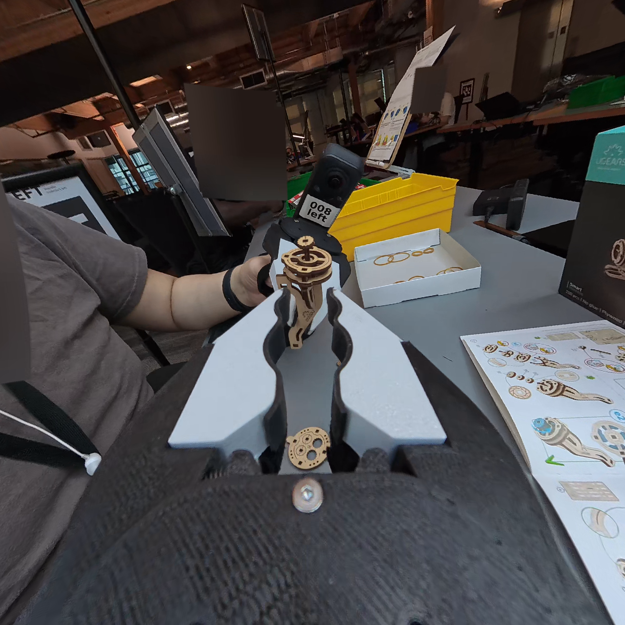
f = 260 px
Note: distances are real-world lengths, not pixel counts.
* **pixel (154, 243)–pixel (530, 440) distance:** 134.6 centimeters.
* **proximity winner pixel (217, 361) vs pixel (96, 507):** Pixel (96, 507).
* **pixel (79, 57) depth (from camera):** 373.7 centimeters.
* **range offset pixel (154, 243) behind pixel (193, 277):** 70.3 centimeters.
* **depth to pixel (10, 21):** 345.5 centimeters.
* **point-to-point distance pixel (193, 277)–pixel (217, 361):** 40.9 centimeters.
